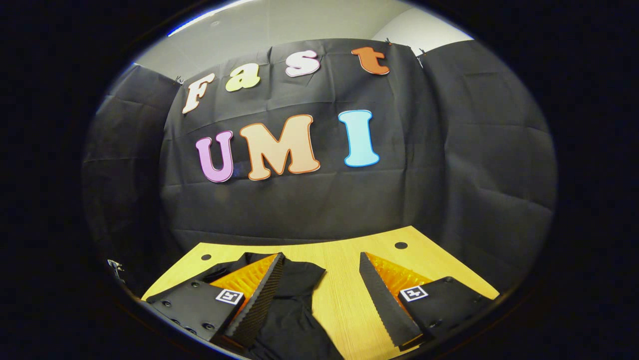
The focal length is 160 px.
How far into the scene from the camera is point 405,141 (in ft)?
2.214

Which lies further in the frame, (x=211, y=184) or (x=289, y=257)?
(x=211, y=184)

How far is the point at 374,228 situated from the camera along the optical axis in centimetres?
76.3

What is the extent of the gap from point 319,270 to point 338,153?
538 millimetres

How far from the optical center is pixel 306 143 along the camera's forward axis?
2.298 feet

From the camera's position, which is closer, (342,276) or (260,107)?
(342,276)

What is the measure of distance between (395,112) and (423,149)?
0.251m

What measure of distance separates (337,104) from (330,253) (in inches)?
28.61

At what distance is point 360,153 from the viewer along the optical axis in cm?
69.5

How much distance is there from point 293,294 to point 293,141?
66.8 cm

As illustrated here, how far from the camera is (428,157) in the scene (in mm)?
684

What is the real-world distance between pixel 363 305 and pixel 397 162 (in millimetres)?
673

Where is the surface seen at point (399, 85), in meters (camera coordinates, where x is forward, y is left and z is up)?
(0.595, -0.430, 0.654)

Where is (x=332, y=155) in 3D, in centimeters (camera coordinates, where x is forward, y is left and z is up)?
(70.6, -7.0, 20.0)

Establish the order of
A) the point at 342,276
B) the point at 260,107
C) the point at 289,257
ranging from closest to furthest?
the point at 342,276 < the point at 289,257 < the point at 260,107

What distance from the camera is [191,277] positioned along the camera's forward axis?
0.378 metres

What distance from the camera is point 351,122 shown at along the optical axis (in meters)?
0.666

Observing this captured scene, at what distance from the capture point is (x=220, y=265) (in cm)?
48.8

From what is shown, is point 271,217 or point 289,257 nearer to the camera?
point 289,257

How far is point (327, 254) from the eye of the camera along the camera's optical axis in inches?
22.44

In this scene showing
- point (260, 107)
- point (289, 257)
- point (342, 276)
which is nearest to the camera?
point (342, 276)

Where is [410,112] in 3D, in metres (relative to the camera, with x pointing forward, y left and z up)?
(0.629, -0.470, 0.474)

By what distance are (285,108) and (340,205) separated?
579 mm
